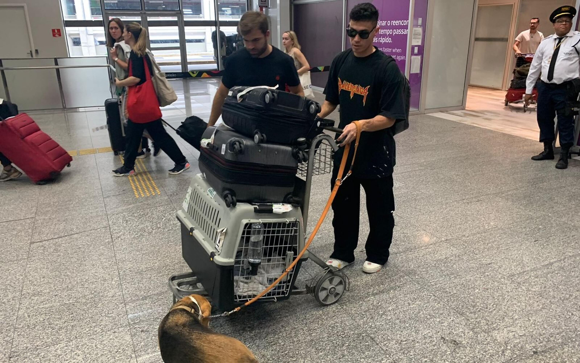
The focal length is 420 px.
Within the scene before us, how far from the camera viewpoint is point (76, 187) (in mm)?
4355

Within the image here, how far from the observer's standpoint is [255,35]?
2529 millimetres

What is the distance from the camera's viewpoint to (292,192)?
2102 millimetres

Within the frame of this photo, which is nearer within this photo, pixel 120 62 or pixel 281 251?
pixel 281 251

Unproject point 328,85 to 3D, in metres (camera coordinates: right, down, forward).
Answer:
(0.24, -0.60, 2.62)

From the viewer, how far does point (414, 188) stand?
13.9 feet

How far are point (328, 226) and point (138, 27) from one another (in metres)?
2.79

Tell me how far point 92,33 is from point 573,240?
13744mm

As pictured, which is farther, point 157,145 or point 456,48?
point 456,48

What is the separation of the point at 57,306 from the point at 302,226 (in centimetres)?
152

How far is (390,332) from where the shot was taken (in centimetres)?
219

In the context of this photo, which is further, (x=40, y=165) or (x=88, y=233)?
(x=40, y=165)

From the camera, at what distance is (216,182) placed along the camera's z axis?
2.03 meters

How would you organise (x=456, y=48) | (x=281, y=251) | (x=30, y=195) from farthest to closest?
(x=456, y=48)
(x=30, y=195)
(x=281, y=251)

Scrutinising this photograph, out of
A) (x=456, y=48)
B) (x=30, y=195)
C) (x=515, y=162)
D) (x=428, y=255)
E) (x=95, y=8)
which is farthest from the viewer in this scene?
(x=95, y=8)

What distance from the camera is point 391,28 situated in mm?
8133

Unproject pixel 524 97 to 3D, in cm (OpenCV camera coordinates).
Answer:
(344, -123, 609)

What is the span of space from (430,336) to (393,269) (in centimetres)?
67

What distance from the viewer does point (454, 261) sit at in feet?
9.46

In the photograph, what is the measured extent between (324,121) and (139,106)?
2791 mm

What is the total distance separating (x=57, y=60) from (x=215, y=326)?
8.69 m

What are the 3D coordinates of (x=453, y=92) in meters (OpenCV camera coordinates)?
(3.37, -1.83, 8.57)

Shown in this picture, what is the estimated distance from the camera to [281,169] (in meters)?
1.98
